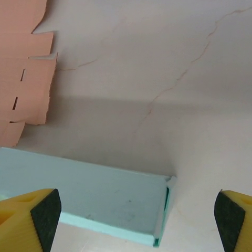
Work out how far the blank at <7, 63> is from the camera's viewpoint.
33 cm
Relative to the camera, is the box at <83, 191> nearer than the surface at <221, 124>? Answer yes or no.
Yes
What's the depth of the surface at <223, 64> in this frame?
24 cm
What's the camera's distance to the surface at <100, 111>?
27 cm
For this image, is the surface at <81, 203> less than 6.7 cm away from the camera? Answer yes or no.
No
